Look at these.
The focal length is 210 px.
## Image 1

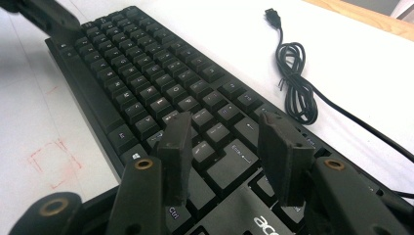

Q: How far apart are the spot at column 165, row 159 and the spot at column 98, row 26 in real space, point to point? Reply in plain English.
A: I get 0.268 meters.
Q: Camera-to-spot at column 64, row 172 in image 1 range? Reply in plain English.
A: Maybe 0.165 meters.
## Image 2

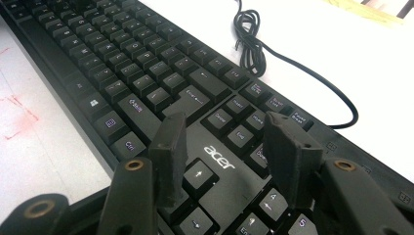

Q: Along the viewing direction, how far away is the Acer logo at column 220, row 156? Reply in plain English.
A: Roughly 0.136 meters from the viewpoint.
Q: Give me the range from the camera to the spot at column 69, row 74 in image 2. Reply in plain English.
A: The camera is 0.171 meters from the spot at column 69, row 74 in image 2.
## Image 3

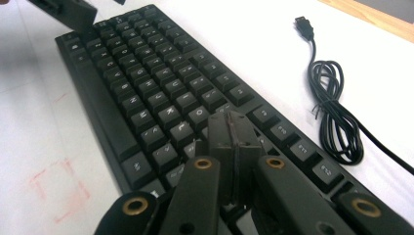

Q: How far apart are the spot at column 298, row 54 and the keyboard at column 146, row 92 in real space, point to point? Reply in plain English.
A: I'd say 0.178 meters.
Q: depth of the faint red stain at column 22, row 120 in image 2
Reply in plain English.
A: Roughly 0.166 meters.
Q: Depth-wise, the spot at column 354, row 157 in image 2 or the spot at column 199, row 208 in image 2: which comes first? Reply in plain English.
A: Pretty sure it's the spot at column 199, row 208 in image 2.
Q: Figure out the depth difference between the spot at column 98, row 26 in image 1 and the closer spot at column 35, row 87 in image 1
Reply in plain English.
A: That's about 0.045 meters.
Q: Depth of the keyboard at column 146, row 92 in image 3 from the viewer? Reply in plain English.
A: I'd estimate 0.180 meters.
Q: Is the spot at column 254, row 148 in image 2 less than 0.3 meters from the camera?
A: Yes.
